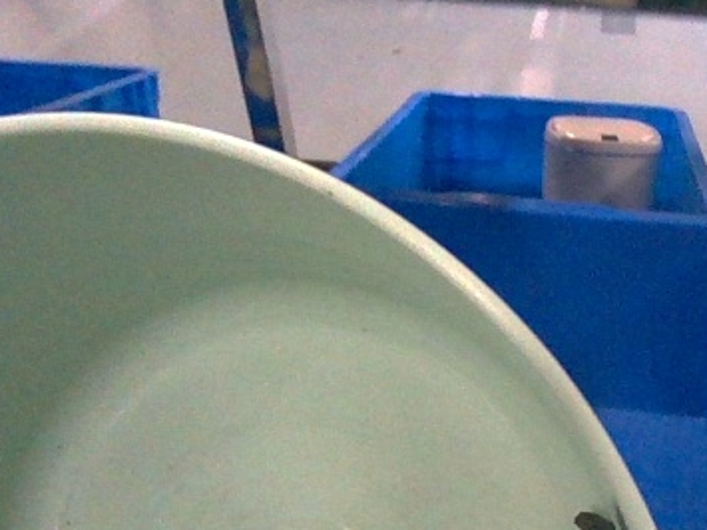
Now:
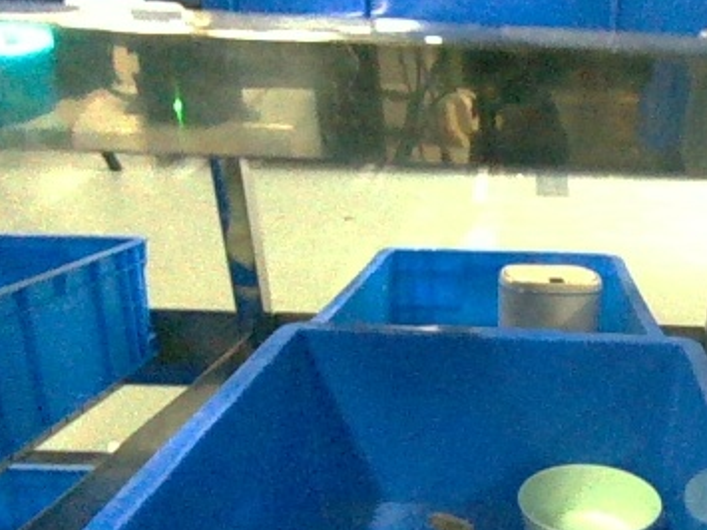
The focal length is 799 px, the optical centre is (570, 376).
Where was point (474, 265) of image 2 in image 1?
[518, 115]
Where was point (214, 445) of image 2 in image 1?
hidden
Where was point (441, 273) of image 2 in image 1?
[481, 123]
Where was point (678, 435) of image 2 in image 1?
out of view
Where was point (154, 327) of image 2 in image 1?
hidden
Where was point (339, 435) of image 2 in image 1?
hidden
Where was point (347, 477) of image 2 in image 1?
hidden
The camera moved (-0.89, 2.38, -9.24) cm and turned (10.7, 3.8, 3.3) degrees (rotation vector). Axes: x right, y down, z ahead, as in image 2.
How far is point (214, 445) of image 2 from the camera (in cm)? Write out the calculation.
In image 1: hidden, so can't triangulate
Depth ≈ 48.9 cm
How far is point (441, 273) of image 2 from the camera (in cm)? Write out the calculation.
In image 1: (481, 123)
Lens distortion: small
Without the rotation = (481, 123) rotated by (-10.7, -3.8, -3.3) degrees = (422, 285)
Shift in x = 422 - 441 = -19 px
Pixels from centre = 422 - 570 = -148 px
Depth = (focal length · move right - pixels from centre · move ahead) / shift = (799 · (-0.89) - (-148) · (-9.24)) / (-19) = (-711.11 - 1367.52) / (-19) = -2078.63 / (-19) = 109.4 cm
